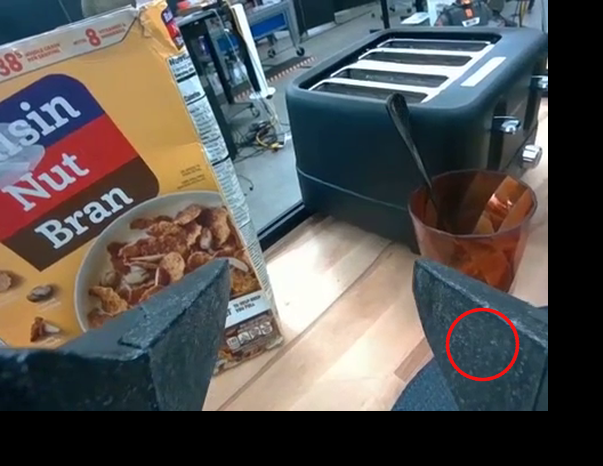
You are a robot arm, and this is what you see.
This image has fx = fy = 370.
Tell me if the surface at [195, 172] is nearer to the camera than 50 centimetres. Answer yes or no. Yes
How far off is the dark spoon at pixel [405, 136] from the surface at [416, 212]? Roughly 6.5 centimetres
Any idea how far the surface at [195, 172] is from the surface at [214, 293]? Roughly 20.5 centimetres
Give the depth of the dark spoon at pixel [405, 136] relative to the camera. Roughly 30.3 centimetres
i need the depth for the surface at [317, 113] Roughly 38.1 centimetres
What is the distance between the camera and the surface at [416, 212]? Roughly 30.7 centimetres
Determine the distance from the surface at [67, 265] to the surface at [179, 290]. Roughly 24.6 centimetres
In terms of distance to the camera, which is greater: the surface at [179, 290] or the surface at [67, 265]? The surface at [67, 265]
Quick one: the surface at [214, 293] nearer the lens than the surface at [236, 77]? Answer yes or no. Yes
